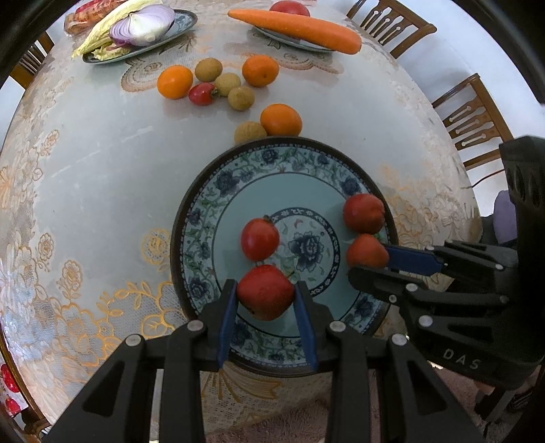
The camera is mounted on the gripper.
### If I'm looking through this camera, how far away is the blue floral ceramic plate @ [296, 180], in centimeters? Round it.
around 16 centimeters

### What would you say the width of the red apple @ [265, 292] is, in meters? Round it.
around 0.03 meters

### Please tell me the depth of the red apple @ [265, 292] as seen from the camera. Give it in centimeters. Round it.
around 11 centimeters

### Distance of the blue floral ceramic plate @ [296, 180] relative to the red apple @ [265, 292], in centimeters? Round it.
around 9 centimeters

